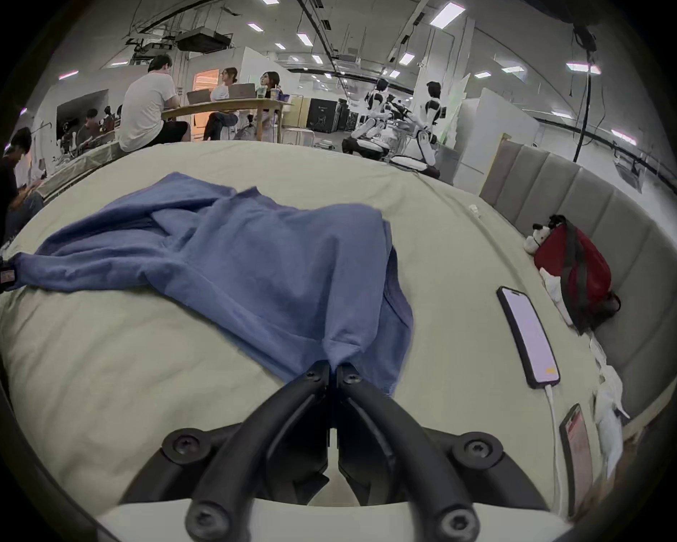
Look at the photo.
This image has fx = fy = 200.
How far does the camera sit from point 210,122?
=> 1.761 metres
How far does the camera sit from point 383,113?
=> 2.568 metres
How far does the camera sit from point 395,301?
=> 0.178 metres
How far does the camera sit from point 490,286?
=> 0.252 metres
